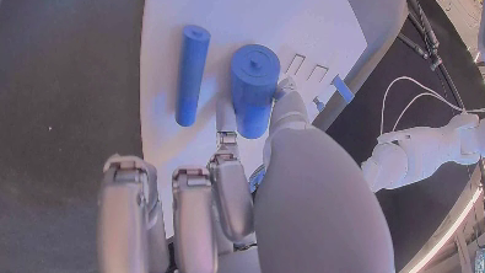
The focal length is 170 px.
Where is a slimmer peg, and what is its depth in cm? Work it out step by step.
Position in the image: (192, 74)
Endpoints: (183, 126), (198, 26)
Size in the image = √((198 - 183)² + (126 - 26)²) = 101 px
Physical size ≈ 4.9 cm
Depth = focal length × physical size / size in the image = 170 × 4.9 / 101 = 8.2 cm
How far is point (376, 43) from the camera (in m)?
0.341
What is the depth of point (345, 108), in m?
0.716
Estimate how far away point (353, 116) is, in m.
0.698
